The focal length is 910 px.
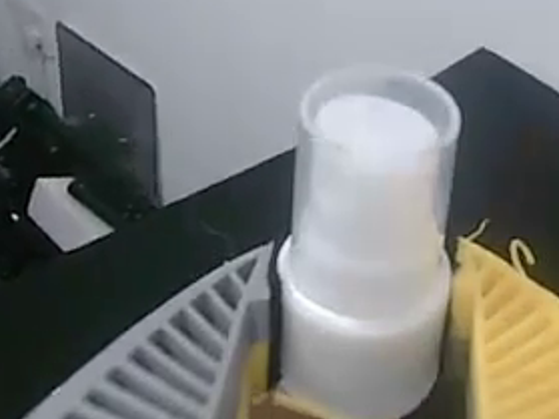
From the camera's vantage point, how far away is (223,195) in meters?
0.67

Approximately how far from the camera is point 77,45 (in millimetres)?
1391

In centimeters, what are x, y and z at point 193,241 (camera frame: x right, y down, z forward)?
(-5.7, 2.1, 63.6)

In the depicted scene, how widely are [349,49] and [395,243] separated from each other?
82.2 cm

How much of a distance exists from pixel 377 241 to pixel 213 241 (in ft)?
1.72

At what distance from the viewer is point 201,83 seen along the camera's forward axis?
1168 millimetres

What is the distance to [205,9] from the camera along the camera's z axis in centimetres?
108.3

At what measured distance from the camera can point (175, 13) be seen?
1137 mm

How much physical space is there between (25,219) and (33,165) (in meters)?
0.12

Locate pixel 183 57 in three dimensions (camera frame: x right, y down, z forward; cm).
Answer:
(-12.3, -19.4, 117.3)

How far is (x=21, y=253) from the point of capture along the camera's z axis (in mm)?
1467

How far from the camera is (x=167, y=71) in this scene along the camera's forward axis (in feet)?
4.01

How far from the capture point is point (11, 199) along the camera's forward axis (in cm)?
153.1

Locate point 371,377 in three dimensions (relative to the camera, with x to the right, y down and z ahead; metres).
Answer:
(0.012, 0.022, 0.125)

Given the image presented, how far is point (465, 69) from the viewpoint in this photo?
78.2cm

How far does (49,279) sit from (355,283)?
1.692ft
